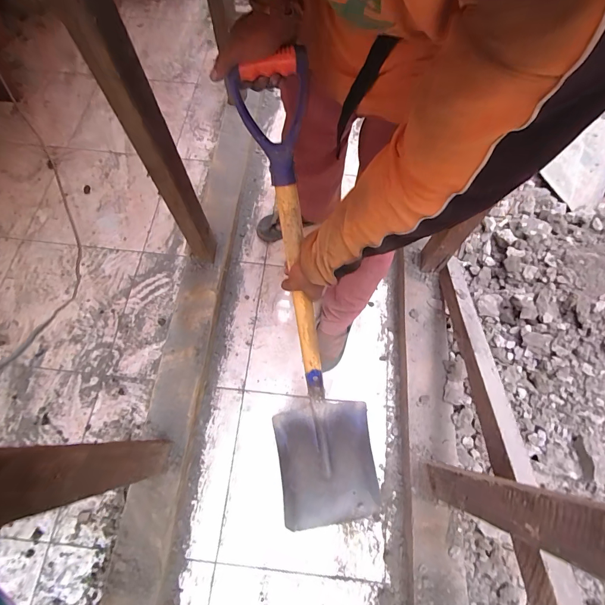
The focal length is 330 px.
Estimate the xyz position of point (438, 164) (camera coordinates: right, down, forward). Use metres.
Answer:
(0.123, -0.125, 0.302)

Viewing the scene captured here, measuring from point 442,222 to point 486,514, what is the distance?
1.484ft

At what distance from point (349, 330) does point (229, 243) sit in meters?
0.468

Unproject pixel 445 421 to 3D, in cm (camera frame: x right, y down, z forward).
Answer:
(36.4, 30.2, 84.7)

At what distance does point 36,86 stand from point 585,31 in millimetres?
1856

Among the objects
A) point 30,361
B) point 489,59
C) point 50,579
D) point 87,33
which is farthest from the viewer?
point 30,361

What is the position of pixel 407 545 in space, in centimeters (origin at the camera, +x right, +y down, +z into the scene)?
(25.0, 58.0, 79.7)

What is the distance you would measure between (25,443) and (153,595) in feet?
1.766

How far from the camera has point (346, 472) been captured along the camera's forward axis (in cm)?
84.0

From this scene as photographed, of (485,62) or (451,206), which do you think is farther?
(451,206)

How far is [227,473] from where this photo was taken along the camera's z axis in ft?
2.873

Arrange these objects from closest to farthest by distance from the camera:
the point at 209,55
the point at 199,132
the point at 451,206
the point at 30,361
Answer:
the point at 451,206
the point at 30,361
the point at 199,132
the point at 209,55

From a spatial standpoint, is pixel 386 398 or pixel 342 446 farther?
pixel 386 398

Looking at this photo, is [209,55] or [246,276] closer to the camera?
[246,276]

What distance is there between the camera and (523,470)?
1.779ft

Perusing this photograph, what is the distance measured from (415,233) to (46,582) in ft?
3.754

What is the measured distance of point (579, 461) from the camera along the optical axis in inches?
30.23

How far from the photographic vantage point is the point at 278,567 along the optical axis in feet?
2.678

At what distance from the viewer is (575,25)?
0.148 meters

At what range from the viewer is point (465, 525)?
0.767 metres

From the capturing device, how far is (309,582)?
31.34 inches

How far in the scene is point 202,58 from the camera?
4.802 ft

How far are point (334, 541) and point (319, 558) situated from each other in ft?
0.169
